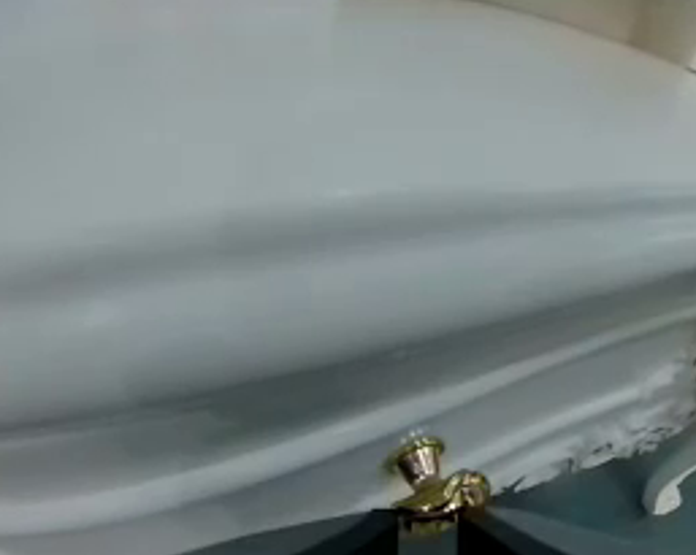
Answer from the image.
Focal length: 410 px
Find the real distance, not the image one, between the spot at pixel column 559, row 537 and the spot at pixel column 293, row 399. Measure in mm.
69 millimeters
Is the spot at pixel column 613, row 212 nearer than 40 millimeters to the camera or not? Write 1 for yes and 0 for no.
0
The spot at pixel column 293, row 399 or the spot at pixel column 675, row 464: which one is farther away from the camera?
The spot at pixel column 675, row 464
How far from the spot at pixel column 675, row 464 is the spot at pixel column 626, row 269 in mm?
832 millimeters
Report the depth value at the spot at pixel column 651, row 307. Measure in mm.
117 millimeters
Depth estimate for the spot at pixel column 667, row 223, please. Measure in mm.
58 millimeters
Any idea how far the spot at pixel column 667, row 223 is from the spot at pixel column 613, row 212 in mm?
15 millimeters
Let me know the depth of the spot at pixel column 559, row 537. Measure in mm.
69 millimeters
